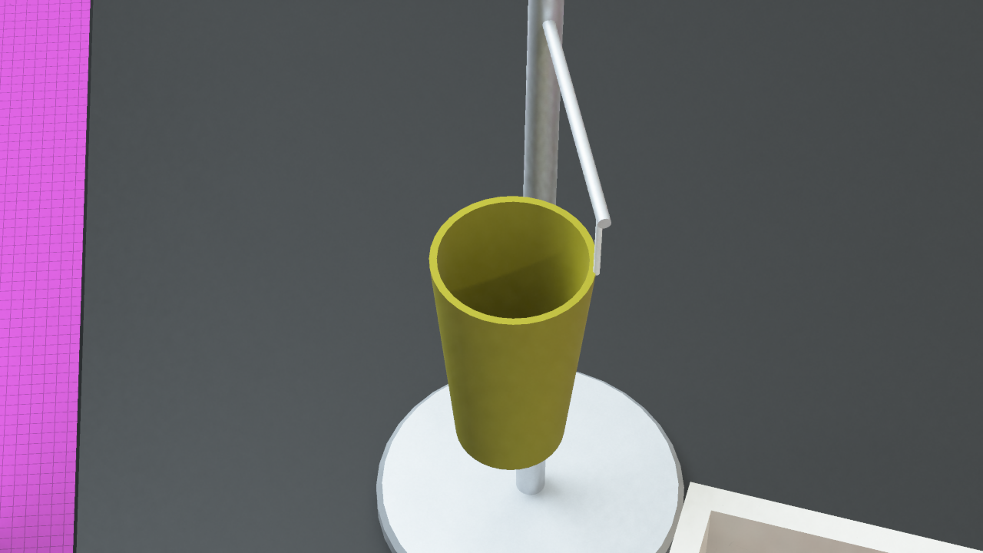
From where this photo was taken, how far away is the spot at (x=913, y=449) in centimeters? Answer in JSON.
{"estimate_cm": 137}
How far back from the lens is the cup located at (x=507, y=355) in centimeters? Answer in JSON.
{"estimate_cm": 104}
Please determine whether the spot at (x=382, y=473) is closer to the camera than the spot at (x=24, y=150). Answer in JSON.
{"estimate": true}
